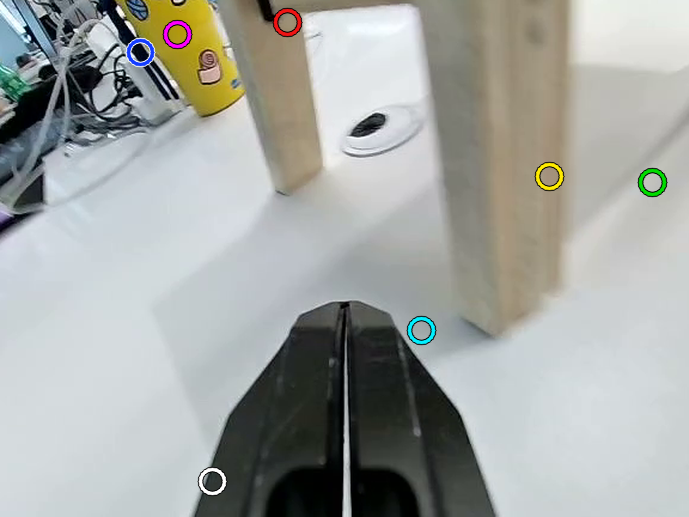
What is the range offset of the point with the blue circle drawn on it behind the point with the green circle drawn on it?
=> 27.6 centimetres
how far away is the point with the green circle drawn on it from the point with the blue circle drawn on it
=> 49.7 centimetres
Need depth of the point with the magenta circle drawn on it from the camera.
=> 40.1 centimetres
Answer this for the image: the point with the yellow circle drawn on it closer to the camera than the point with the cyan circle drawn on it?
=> Yes
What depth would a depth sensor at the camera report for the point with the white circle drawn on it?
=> 5.2 centimetres
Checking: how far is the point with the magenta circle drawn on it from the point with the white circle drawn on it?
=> 46.7 centimetres
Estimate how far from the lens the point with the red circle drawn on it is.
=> 20.2 centimetres
